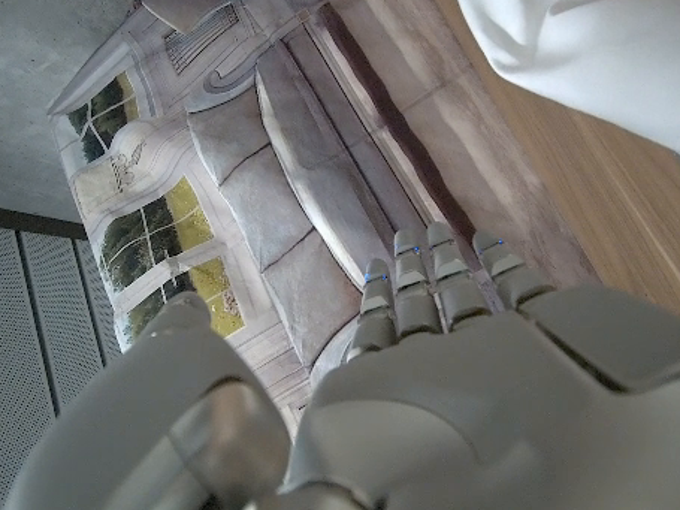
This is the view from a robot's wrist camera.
How far back from the lens is the surface at x=429, y=45? Report lengths in inches. Roughly is fine.
Somewhere near 24 in.
What's the camera depth reading for the surface at x=117, y=323? Report lengths in inches. Roughly is fine.
Looks like 28 in.
what is distance of the surface at x=538, y=174 to the camera
Report lengths in inches. Roughly is fine.
Roughly 21 in from the viewpoint.
